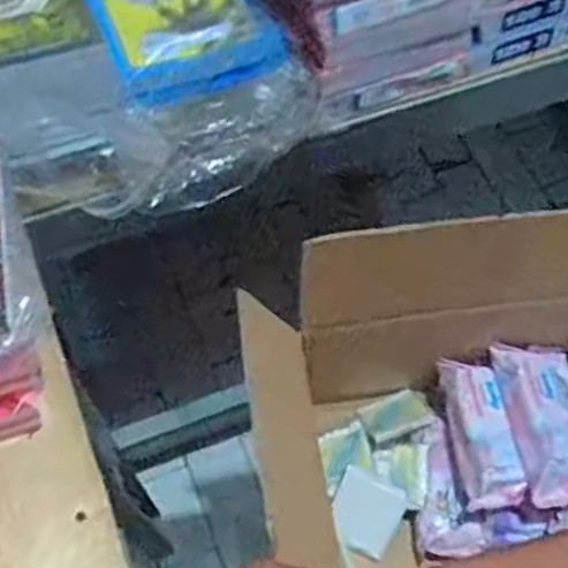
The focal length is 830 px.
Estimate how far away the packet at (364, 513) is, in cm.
90.1
